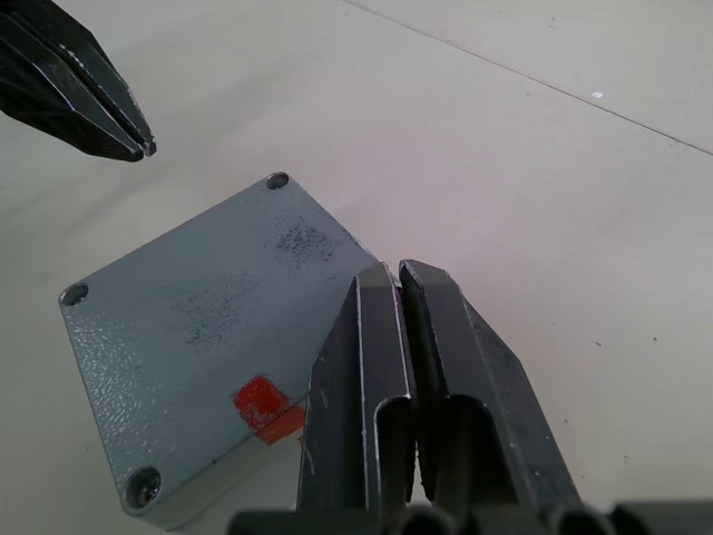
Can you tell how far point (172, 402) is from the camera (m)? 0.098
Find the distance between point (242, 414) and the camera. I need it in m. 0.094
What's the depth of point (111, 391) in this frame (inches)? 4.0
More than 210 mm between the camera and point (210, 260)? No.
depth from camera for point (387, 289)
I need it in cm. 7.9
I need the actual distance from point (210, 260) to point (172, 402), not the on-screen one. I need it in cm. 4.2
